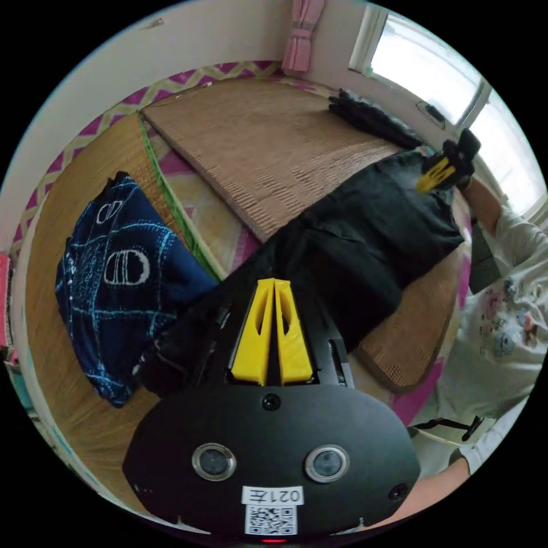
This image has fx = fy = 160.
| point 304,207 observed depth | 27.0 centimetres |
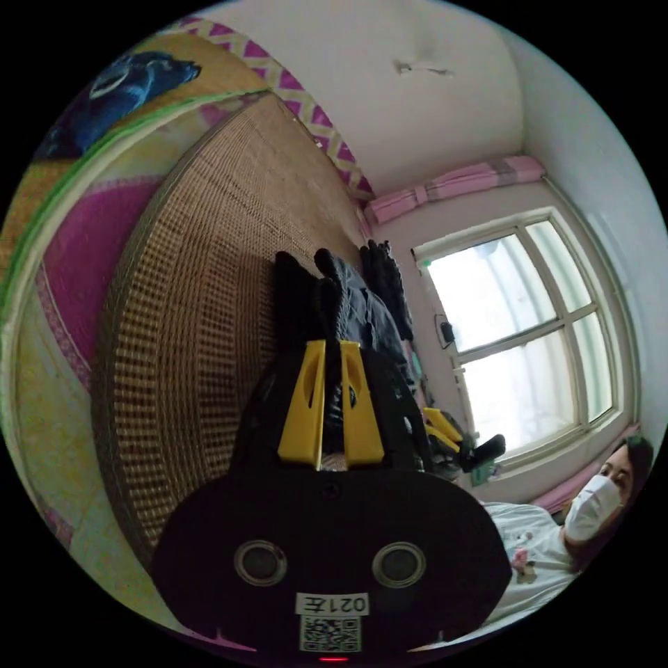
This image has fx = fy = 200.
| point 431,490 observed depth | 4.4 centimetres |
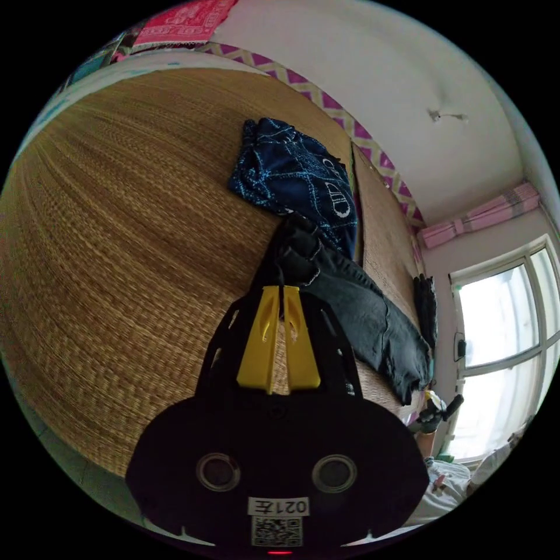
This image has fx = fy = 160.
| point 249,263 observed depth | 20.8 centimetres |
